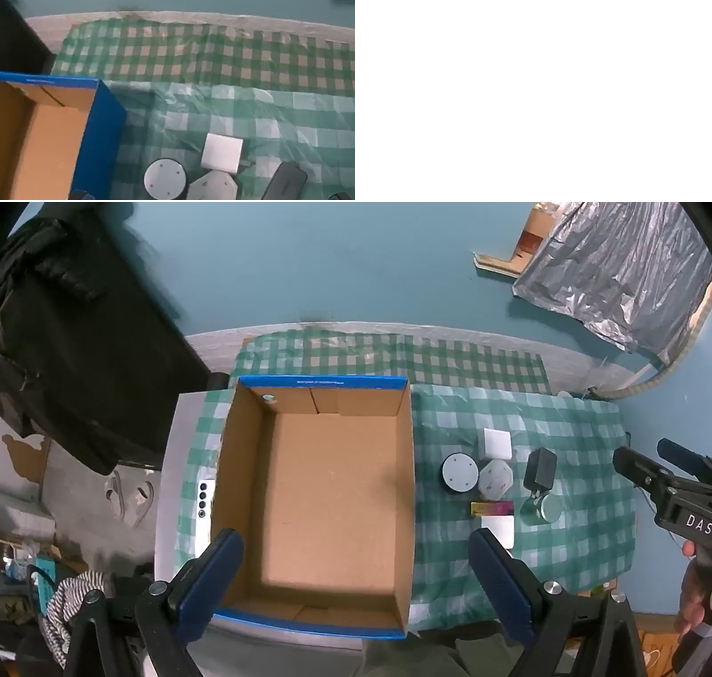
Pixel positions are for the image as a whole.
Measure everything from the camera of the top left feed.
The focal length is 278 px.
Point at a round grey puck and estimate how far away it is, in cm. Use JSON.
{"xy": [164, 179], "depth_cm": 35.9}
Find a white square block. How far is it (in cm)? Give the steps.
Pixel: (222, 154)
Edge pixels: (203, 149), (240, 157)
Span in the image = sqrt((240 - 203)**2 + (157 - 149)**2) = 38 px
True span ~ 5.0 cm
Distance = focal length * true span / span in the image = 278 * 5.0 / 38 = 36.6 cm
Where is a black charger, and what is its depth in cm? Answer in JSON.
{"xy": [283, 189], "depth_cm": 33.5}
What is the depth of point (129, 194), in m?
0.381
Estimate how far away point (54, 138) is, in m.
0.421
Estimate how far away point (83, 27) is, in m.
0.935
